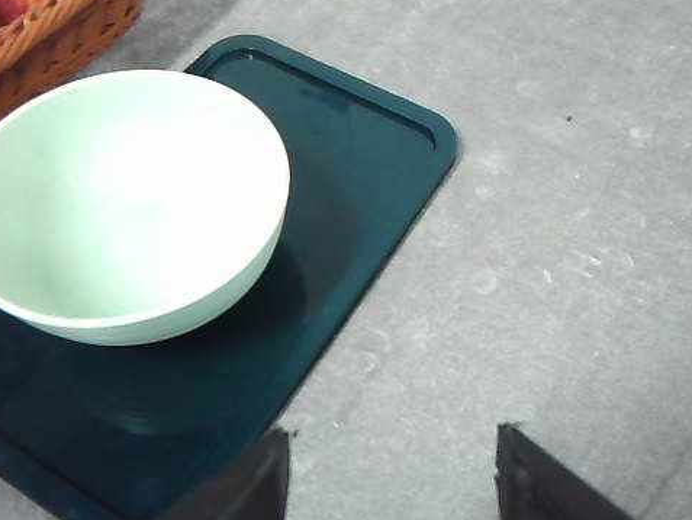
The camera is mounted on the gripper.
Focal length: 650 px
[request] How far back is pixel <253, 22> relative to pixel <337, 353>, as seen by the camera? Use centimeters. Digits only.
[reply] 12.9
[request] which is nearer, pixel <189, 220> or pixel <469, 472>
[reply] pixel <469, 472>
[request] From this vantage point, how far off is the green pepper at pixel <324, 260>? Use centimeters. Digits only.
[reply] Can't see any green pepper.
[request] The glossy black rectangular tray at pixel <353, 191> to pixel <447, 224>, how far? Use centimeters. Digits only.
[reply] 5.3
